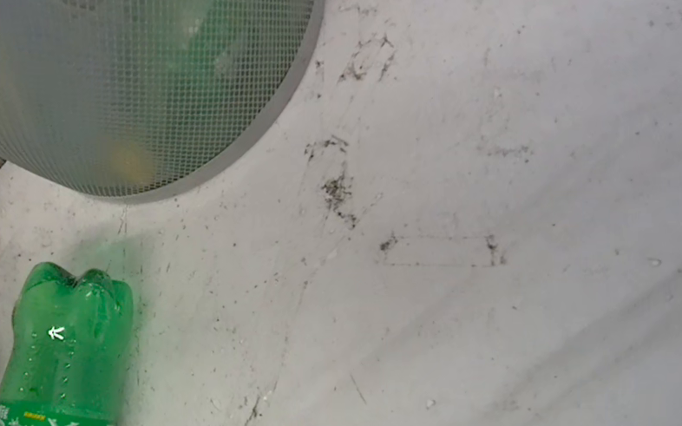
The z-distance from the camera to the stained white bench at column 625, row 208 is 27.3 cm.
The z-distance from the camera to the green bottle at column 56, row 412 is 24.3 cm.
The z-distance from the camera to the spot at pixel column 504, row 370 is 26.2 cm.
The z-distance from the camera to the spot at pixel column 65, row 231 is 33.9 cm.
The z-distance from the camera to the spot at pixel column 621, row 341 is 25.7 cm.
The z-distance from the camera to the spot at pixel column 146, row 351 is 30.1 cm.
